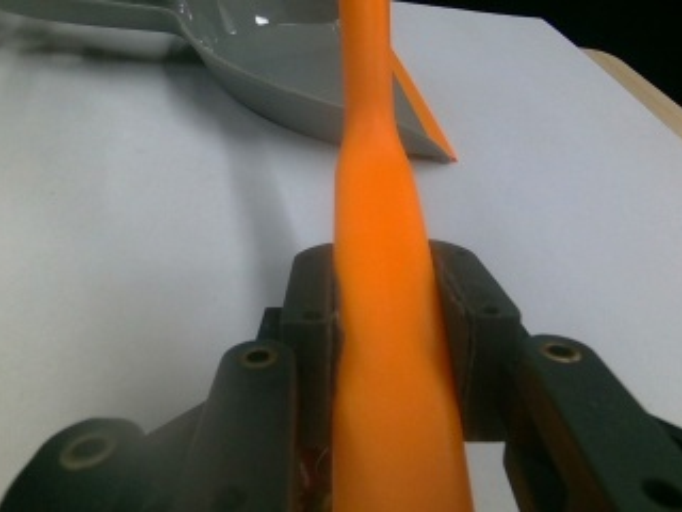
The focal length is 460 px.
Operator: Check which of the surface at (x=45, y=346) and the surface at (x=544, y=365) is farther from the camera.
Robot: the surface at (x=45, y=346)
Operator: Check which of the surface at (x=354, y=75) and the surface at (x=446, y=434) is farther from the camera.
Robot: the surface at (x=354, y=75)
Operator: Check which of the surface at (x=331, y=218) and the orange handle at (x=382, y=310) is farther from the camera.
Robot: the surface at (x=331, y=218)
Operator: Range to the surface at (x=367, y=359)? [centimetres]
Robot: 7.8 centimetres
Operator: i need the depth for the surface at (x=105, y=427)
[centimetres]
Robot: 6.0 centimetres
